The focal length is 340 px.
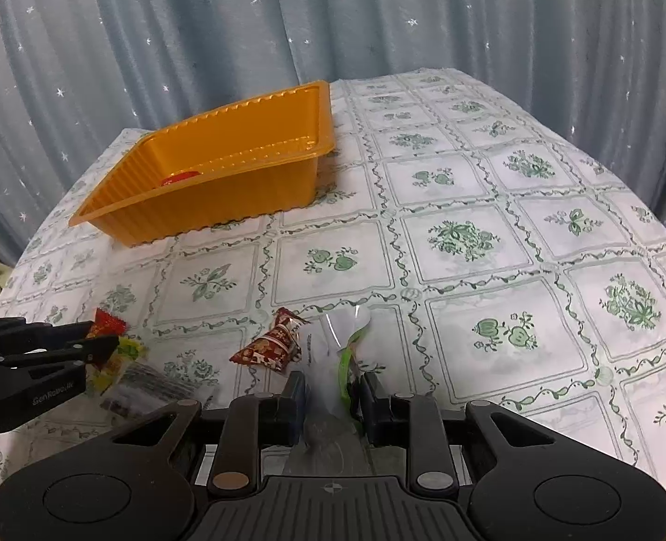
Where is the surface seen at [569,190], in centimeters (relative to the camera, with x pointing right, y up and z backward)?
(21.8, 7.9, -26.4)

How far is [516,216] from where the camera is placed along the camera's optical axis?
25.1 cm

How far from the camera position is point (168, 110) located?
0.694 metres

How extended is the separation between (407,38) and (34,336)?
0.771 m

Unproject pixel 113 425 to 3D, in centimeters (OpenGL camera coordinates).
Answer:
(-14.9, -10.2, -18.4)

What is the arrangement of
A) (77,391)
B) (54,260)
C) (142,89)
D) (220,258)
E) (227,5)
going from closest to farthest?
(77,391)
(220,258)
(54,260)
(227,5)
(142,89)

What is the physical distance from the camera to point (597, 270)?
0.640 ft

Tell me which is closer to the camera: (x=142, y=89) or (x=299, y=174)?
(x=299, y=174)

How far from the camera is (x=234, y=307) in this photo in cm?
24.2

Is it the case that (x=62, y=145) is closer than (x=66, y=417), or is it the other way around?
(x=66, y=417)

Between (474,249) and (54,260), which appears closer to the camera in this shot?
(474,249)

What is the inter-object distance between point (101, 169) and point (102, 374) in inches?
21.67

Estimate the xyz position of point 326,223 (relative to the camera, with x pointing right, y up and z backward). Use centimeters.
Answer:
(-0.5, 3.9, -28.9)

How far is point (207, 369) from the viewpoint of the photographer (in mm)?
207

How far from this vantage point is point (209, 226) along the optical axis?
32.3 centimetres

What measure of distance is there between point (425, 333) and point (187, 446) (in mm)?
155

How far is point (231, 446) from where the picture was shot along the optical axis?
0.066 m

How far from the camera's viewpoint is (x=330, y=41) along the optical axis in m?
0.631

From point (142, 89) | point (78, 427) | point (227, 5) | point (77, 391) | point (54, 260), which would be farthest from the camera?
point (142, 89)

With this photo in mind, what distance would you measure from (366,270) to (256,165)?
11.3 centimetres

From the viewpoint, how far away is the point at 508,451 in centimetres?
5.9

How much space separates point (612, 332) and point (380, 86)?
0.543 metres

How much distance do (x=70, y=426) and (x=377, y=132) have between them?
1.433ft
